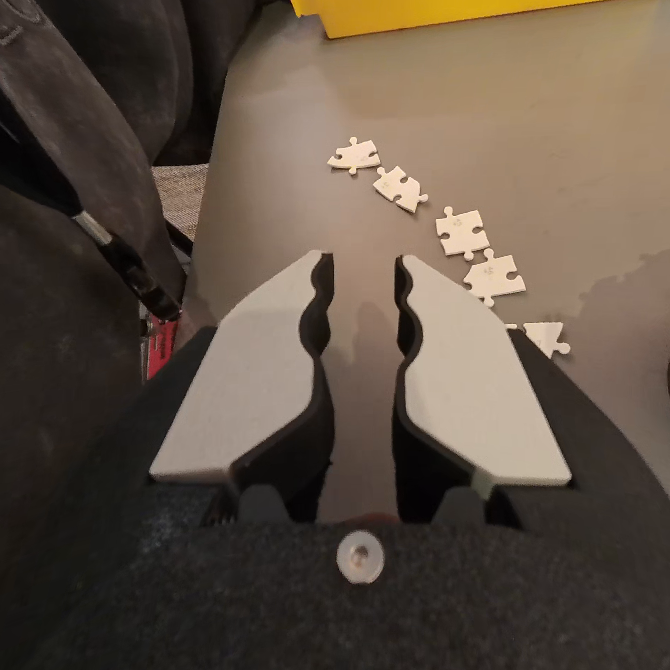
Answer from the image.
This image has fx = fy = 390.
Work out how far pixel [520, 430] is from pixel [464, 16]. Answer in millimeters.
About 359 millimeters
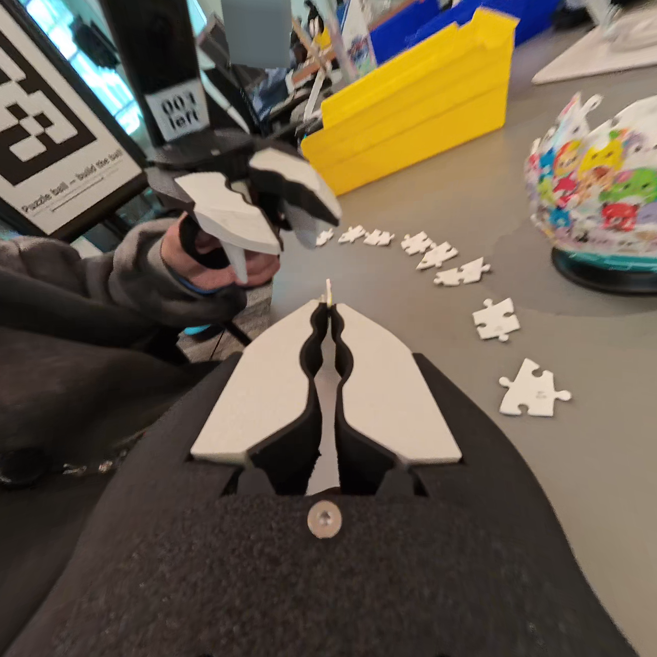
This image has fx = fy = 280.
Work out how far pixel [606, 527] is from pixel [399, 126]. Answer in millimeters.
About 461 millimeters
